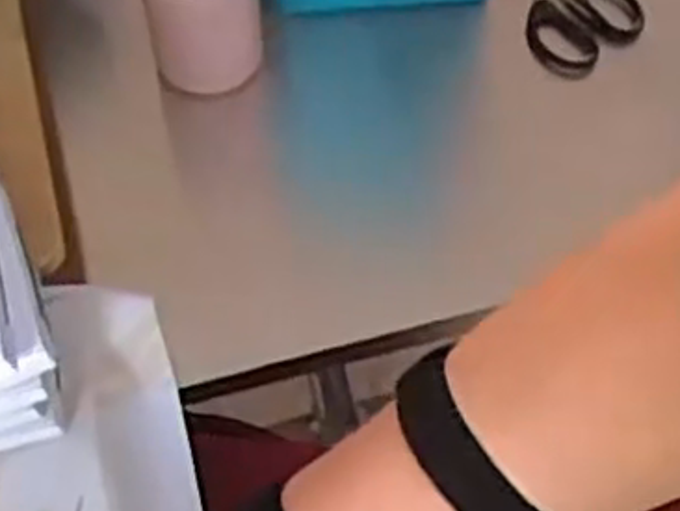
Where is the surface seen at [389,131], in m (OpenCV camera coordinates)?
(0.031, -0.079, 0.795)

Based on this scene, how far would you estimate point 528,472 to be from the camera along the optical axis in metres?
0.390

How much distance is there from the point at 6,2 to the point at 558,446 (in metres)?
0.464

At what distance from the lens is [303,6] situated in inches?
30.04

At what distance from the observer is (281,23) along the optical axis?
2.473ft

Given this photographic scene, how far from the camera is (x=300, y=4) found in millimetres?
762

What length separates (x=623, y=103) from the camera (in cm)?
78.8

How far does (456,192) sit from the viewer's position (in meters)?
0.821

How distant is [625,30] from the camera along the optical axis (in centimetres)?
76.3

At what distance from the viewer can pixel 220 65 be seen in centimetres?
71.6

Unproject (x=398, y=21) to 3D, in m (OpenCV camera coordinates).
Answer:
(0.035, -0.142, 0.761)

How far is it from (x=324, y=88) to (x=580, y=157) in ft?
0.562

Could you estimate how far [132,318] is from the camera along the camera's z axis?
0.618 m

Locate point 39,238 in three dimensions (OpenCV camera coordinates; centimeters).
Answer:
(-15.8, -0.9, 65.5)
